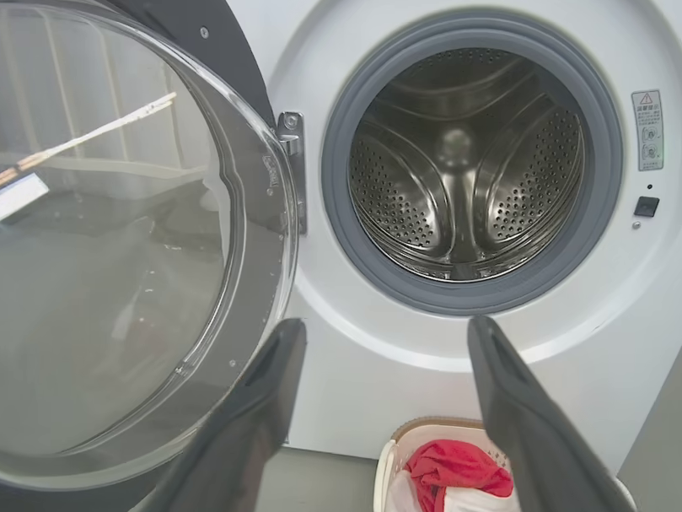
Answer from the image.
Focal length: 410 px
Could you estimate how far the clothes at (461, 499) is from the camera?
44.4cm.
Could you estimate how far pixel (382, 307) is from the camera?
54.4cm.
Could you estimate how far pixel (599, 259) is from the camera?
44.3cm.
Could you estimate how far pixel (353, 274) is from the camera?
53.5cm.
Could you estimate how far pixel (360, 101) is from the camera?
43.8cm.
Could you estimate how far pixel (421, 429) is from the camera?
55.7cm.
